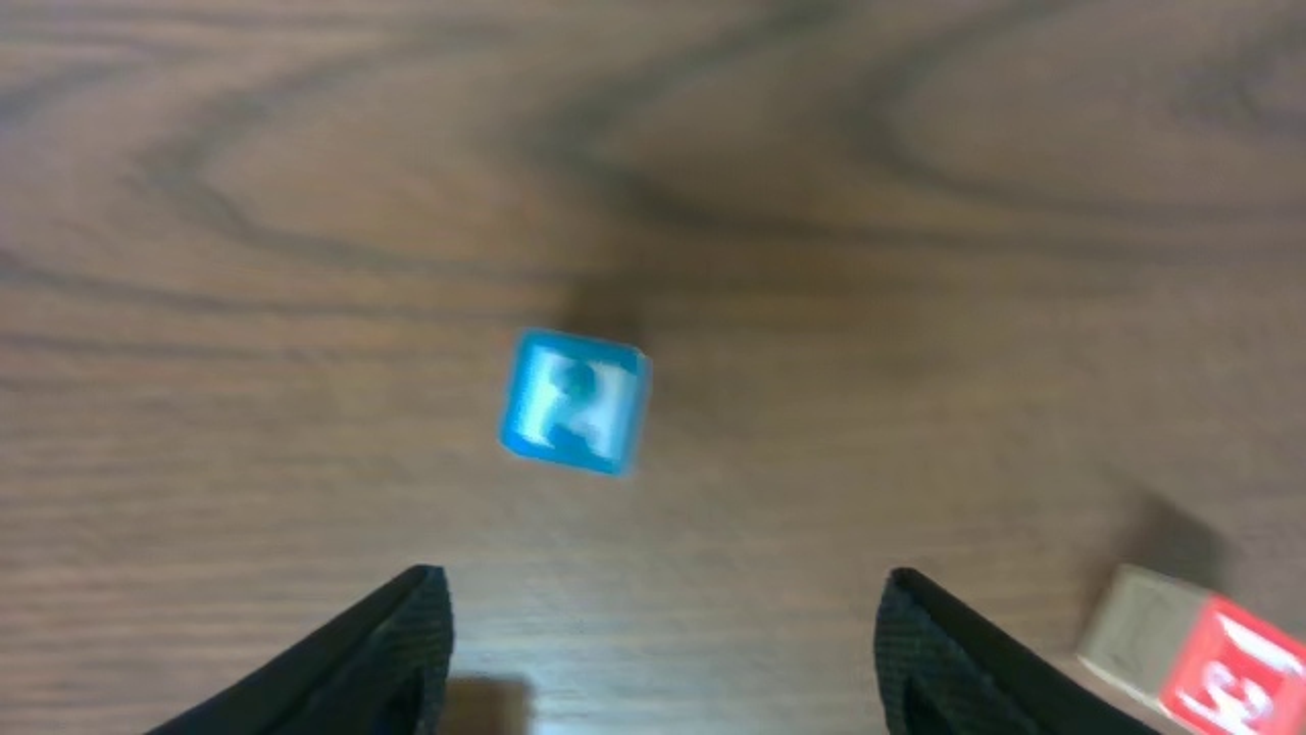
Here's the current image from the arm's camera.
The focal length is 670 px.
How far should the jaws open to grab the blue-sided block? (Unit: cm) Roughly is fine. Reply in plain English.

Maybe 3 cm.

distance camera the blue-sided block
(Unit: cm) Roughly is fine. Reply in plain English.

I'd estimate 16 cm.

